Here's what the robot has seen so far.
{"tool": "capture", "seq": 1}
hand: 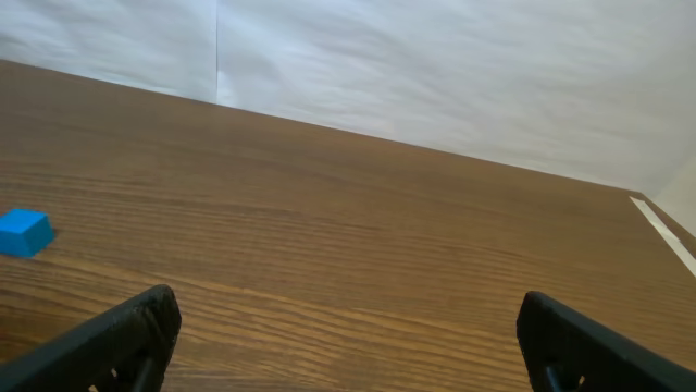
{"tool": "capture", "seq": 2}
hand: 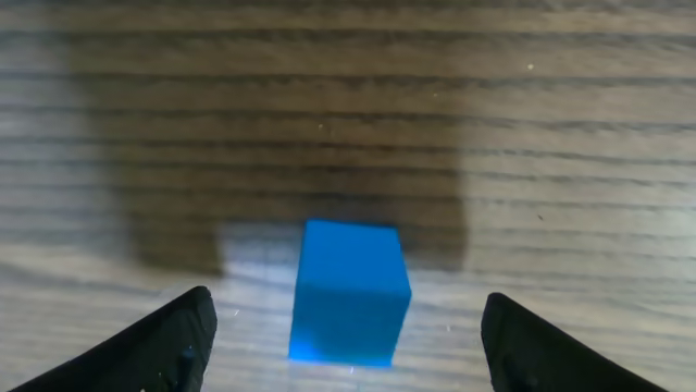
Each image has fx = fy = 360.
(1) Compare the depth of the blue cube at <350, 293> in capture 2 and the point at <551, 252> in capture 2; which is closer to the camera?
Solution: The blue cube at <350, 293> in capture 2 is nearer.
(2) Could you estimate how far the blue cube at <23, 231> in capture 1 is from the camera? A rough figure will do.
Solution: Roughly 28 cm from the viewpoint.
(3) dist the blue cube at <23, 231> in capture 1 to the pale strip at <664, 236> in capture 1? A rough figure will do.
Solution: 79 cm
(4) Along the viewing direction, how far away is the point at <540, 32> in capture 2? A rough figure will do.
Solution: It's 8 cm away.
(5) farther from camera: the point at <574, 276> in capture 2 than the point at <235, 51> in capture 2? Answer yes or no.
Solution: yes
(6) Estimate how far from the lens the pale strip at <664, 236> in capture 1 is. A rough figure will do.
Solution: 54 cm or so.
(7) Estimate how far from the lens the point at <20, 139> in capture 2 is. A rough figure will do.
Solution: Approximately 9 cm.
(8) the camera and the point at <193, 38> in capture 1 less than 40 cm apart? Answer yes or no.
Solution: no
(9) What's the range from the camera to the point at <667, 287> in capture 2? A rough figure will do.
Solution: Roughly 12 cm from the viewpoint.
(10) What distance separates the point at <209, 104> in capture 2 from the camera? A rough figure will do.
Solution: 8 cm from the camera.
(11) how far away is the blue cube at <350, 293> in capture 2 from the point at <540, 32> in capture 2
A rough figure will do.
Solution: approx 7 cm
